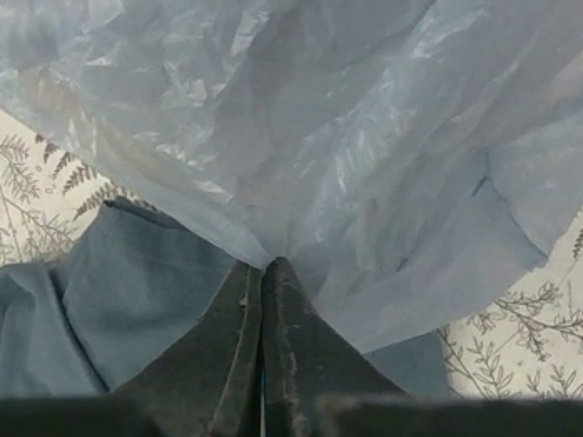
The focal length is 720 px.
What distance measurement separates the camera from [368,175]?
12.3 centimetres

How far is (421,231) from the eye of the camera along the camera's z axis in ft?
0.518

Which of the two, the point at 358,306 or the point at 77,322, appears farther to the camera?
the point at 77,322

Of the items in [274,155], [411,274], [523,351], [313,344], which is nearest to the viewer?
[313,344]

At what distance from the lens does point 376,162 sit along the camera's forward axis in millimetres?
122

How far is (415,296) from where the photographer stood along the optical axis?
17.6cm

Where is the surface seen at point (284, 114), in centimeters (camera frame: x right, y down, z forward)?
(-0.1, -1.7, 11.7)

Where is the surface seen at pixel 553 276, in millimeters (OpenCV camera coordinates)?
(119, 26, 333)

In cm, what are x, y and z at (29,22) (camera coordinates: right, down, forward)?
(-3.9, -2.9, 10.6)

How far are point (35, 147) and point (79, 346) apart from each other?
14.5 cm

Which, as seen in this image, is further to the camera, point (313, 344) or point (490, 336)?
point (490, 336)

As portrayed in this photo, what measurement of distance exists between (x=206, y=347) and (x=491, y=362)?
0.264 metres

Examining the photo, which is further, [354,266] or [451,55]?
[354,266]

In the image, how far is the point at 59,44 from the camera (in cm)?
10.7

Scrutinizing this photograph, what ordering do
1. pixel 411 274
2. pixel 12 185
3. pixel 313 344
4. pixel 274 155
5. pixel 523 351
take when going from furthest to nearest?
1. pixel 12 185
2. pixel 523 351
3. pixel 411 274
4. pixel 274 155
5. pixel 313 344

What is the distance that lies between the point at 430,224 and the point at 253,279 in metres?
0.049

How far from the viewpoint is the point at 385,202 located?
0.135 meters

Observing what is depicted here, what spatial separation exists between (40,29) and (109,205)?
26.1 cm

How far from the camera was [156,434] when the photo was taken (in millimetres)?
37

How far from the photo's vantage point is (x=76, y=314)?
13.75 inches

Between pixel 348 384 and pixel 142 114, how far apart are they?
0.181 ft

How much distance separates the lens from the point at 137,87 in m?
0.111
